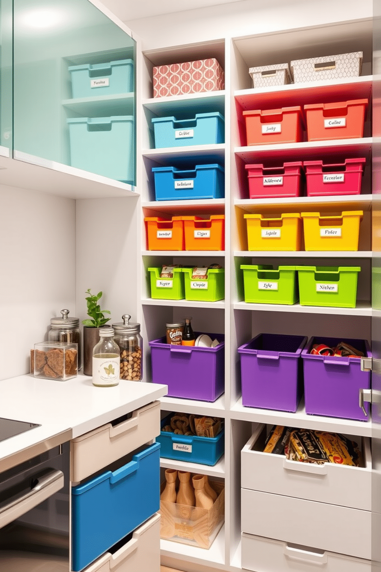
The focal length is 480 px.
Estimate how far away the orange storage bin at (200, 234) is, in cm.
220.9
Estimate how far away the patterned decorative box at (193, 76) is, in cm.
221.3
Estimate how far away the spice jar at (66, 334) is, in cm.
216.2
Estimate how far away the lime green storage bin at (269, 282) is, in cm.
213.9
